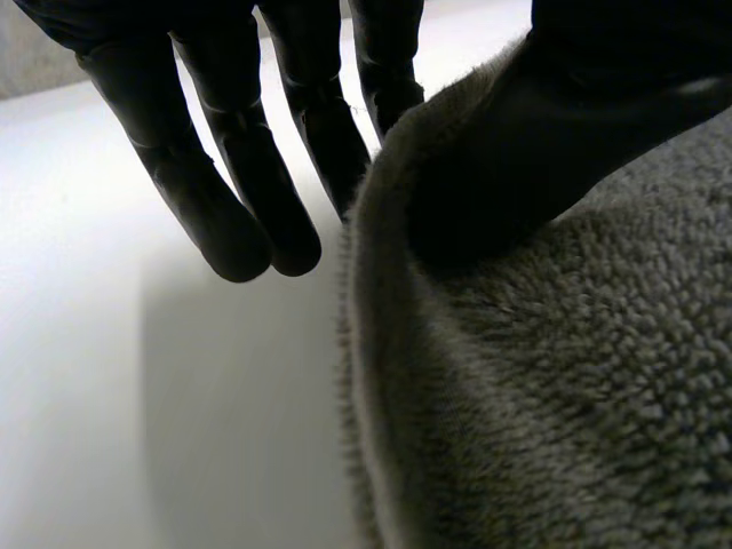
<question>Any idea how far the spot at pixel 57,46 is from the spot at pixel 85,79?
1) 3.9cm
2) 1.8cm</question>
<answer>1)</answer>
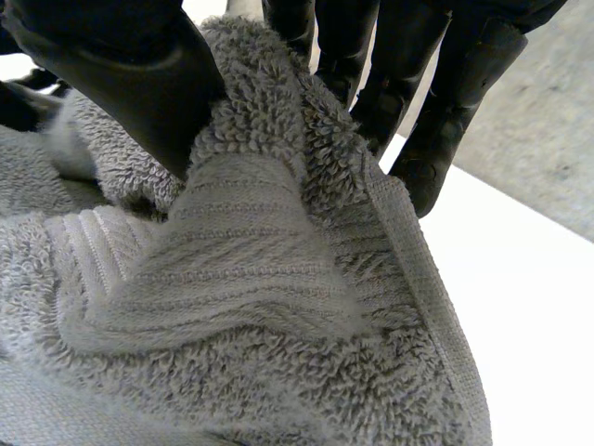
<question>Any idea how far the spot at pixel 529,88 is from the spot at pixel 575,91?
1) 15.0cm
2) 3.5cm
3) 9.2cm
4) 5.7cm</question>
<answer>4)</answer>
